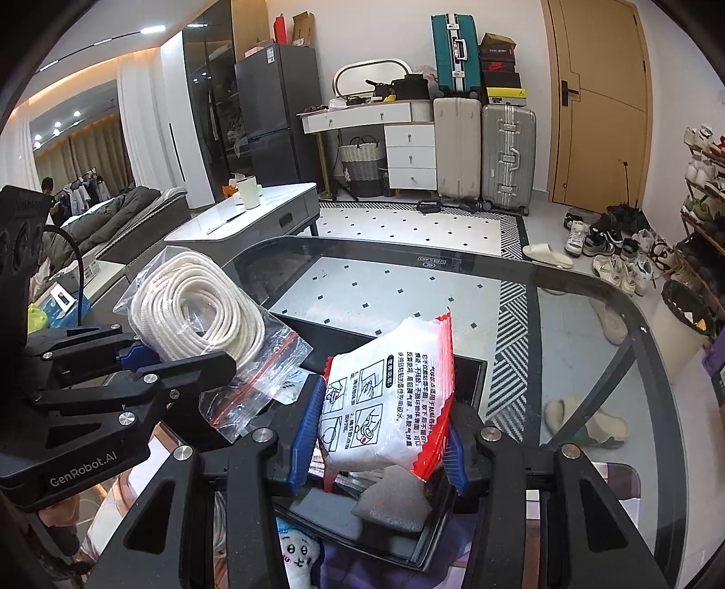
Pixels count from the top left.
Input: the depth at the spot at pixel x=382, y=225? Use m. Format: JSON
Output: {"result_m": 1.55}
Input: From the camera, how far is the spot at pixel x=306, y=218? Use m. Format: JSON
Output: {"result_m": 1.15}
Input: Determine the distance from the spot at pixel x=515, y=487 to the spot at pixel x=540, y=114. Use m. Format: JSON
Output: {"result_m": 2.32}
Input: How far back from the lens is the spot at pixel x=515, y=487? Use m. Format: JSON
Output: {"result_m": 0.05}
